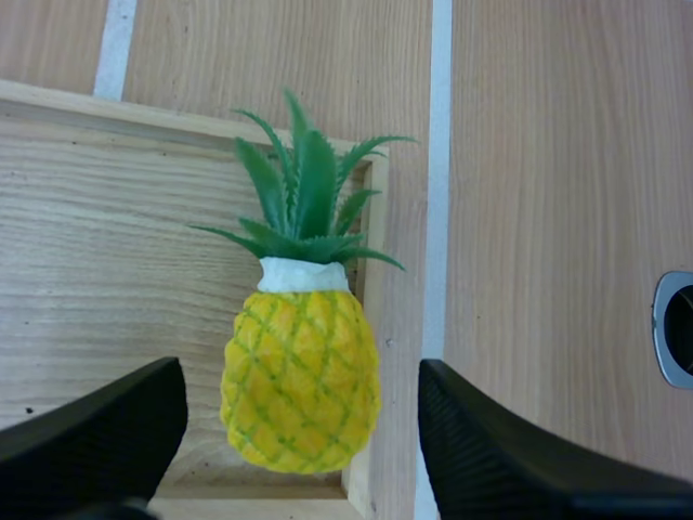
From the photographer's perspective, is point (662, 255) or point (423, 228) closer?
point (423, 228)

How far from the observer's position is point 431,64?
0.758 ft

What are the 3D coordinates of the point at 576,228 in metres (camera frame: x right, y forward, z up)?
(0.130, 0.238, 0.021)

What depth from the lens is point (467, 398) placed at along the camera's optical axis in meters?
0.089

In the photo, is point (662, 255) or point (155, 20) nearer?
point (155, 20)

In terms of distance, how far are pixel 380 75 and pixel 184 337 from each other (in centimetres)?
16.5

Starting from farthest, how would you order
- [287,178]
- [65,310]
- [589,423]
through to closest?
[589,423] → [65,310] → [287,178]

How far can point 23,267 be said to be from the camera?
16.8 centimetres

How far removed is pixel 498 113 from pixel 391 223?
9.3 cm

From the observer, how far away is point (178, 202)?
7.25 inches

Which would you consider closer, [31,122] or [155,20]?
[31,122]

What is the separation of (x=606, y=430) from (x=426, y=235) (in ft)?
0.481

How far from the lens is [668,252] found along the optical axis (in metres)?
0.251

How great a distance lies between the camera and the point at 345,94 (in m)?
0.218

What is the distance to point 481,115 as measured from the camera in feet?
0.766

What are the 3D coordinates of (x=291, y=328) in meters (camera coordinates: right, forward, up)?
(-0.018, 0.135, -0.021)

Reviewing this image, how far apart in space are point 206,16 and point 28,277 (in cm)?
14.7

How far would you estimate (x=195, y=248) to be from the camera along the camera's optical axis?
184 millimetres

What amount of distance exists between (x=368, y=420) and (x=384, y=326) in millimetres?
70

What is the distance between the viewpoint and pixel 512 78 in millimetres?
241

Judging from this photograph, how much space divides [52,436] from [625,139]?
0.305 metres

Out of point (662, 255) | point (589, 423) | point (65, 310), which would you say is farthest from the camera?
point (662, 255)

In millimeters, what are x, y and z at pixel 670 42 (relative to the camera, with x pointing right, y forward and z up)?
(210, 272, 144)
